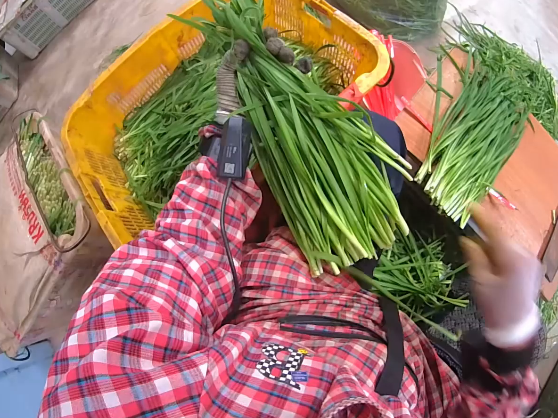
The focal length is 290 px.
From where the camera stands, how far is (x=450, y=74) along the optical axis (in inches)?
21.24

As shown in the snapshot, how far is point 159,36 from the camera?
1.889 feet

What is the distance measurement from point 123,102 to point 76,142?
19.1cm

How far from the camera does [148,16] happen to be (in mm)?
1005

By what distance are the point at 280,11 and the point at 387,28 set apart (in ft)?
1.425

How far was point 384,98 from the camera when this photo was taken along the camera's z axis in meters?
0.799

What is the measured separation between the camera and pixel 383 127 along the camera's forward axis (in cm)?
39.0

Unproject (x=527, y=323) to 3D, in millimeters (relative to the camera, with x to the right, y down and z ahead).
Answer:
(237, 117, 186)

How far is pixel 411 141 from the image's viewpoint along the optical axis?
533mm

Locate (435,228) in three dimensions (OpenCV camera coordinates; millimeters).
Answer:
(389, 52, 650)

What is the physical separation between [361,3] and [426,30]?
0.925ft

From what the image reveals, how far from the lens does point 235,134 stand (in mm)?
317

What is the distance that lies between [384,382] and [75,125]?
0.796 m

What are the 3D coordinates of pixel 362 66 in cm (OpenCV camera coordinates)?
(19.0, -32.5, 58.6)

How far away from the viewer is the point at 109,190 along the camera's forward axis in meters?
0.611

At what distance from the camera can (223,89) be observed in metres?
0.356

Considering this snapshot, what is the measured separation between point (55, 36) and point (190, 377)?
1.865 m

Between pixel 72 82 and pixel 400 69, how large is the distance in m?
1.363
